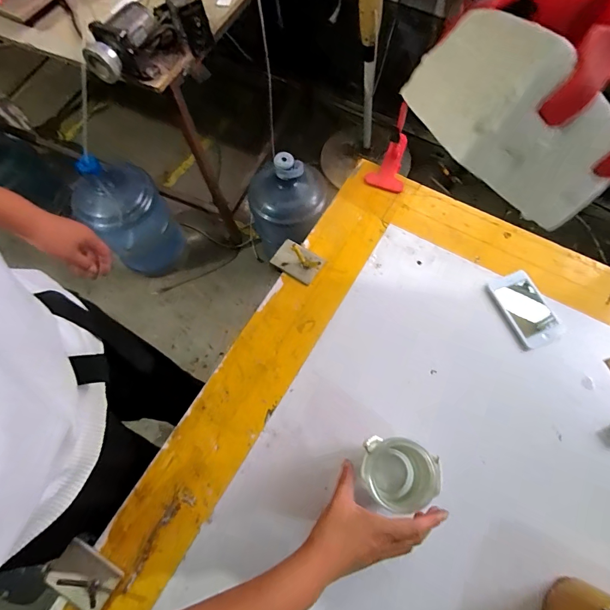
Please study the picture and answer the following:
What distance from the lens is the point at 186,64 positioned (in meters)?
0.873

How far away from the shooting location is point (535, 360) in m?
0.537

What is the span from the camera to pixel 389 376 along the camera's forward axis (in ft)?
1.800

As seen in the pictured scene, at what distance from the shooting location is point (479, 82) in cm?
14.4

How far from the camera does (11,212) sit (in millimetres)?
467

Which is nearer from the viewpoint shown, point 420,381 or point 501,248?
point 420,381

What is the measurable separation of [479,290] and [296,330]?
12.16 inches

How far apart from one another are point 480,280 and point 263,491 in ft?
1.542

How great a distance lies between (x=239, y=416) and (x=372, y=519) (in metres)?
0.231

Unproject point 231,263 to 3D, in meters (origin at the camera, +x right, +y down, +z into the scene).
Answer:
(-0.280, -0.160, 1.425)

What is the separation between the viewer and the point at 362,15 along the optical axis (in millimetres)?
1107

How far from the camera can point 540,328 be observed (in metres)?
0.551

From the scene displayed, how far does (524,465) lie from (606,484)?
10.2 cm

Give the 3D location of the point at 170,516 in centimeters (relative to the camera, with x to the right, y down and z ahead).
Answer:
(-17.6, 28.0, 48.2)

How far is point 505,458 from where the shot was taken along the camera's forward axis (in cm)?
49.2

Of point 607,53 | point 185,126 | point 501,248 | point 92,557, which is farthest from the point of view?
point 185,126

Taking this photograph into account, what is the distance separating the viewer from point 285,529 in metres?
0.466

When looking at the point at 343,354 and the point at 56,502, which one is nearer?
the point at 56,502

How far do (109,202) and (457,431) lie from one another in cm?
113.3

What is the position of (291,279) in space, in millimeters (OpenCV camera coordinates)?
(-21, -41, 612)

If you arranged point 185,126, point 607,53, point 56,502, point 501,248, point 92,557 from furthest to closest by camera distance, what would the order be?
point 185,126 > point 501,248 > point 92,557 > point 56,502 > point 607,53

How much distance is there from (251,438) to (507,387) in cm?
38.6

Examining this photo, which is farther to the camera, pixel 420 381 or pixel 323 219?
pixel 323 219
